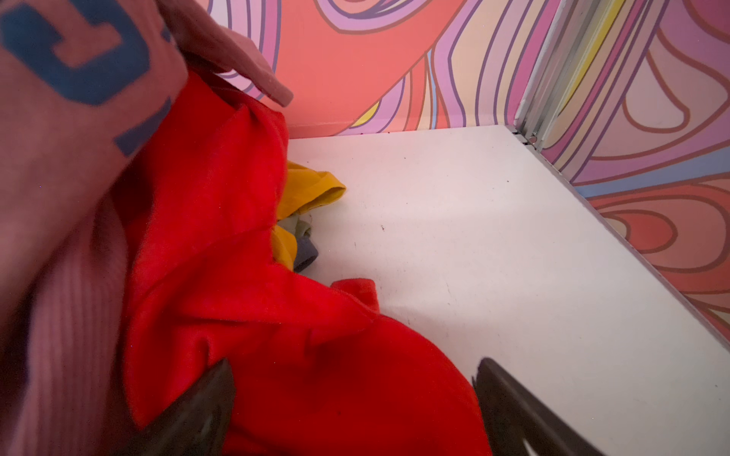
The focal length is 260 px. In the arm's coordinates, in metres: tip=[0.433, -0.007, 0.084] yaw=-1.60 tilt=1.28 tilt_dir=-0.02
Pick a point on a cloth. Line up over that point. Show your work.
Cloth: pixel (59, 60)
Going straight down, the gripper lands at: (355, 422)
Offset right in the picture ≈ -0.059 m
Offset up in the picture ≈ 0.032 m
Picture right, in the arm's axes = (cos(yaw), sin(yaw)) = (cos(-1.60), sin(-1.60)) = (-0.029, -1.000)
Picture up, in the arm's axes = (-sin(yaw), cos(yaw)) = (1.000, -0.029)
Move = offset right * picture right + offset up * picture up = -0.059 * (-0.029, -1.000) + 0.032 * (1.000, -0.029) = (0.034, 0.058) m
New position = tip + move = (0.433, -0.007) + (0.034, 0.058) = (0.467, 0.051) m
Distance to move = sqrt(0.034^2 + 0.058^2) = 0.067 m
Lined up before moving (within 0.02 m)? 0.067 >= 0.02, so no
